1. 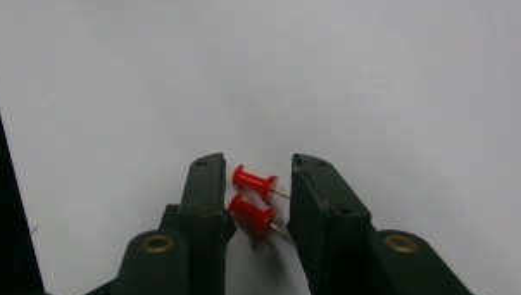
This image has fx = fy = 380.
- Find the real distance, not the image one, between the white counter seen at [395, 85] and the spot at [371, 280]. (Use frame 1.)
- approx. 9.5 cm
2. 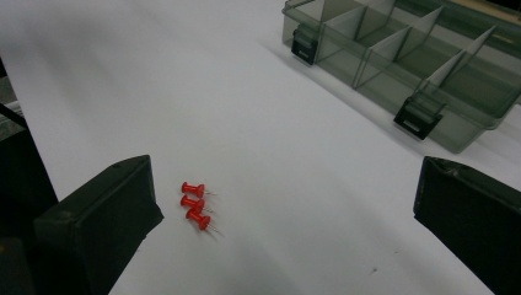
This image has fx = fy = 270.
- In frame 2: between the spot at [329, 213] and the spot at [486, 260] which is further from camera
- the spot at [329, 213]
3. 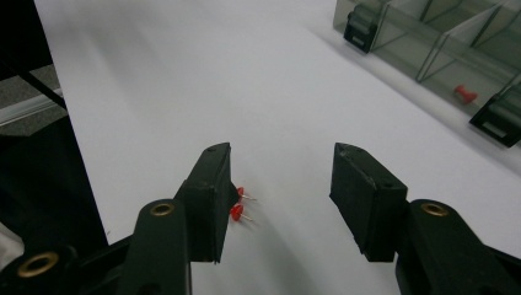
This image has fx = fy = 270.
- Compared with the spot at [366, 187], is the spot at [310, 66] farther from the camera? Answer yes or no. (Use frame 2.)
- yes
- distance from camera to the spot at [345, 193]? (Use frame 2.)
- approx. 17.6 cm
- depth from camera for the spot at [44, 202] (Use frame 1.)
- approx. 11.4 cm
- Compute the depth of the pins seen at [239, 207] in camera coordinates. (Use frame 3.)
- approx. 14.7 cm
